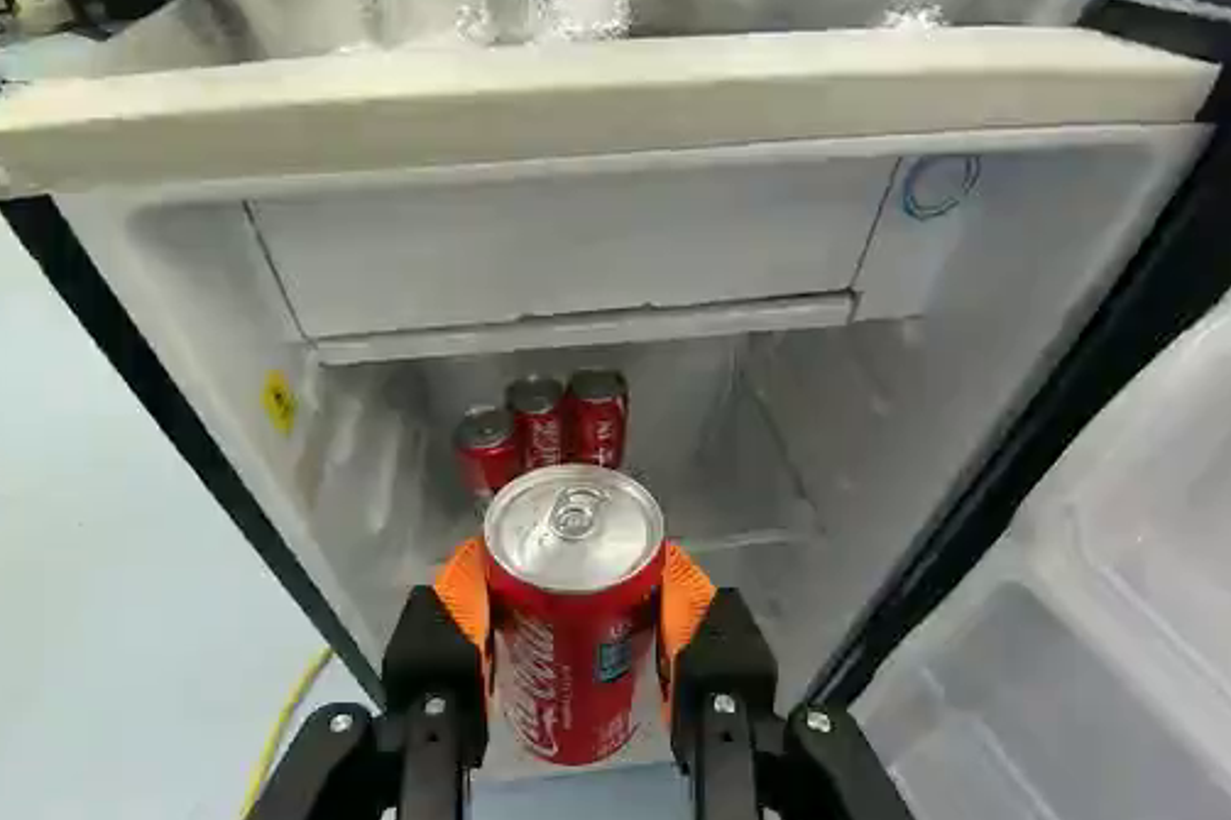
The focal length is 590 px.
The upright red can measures 4 cm across.
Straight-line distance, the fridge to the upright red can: 17 cm.
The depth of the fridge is 19 cm.
